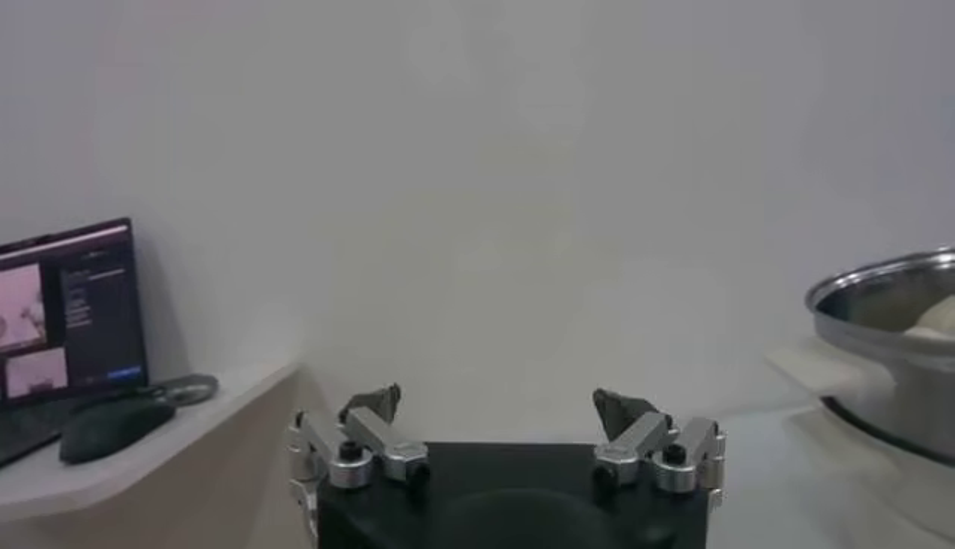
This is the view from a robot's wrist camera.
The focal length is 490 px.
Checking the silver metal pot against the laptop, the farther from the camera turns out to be the laptop.
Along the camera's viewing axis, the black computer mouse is 46.8 centimetres out.
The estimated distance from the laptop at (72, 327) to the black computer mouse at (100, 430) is 36.3 centimetres.
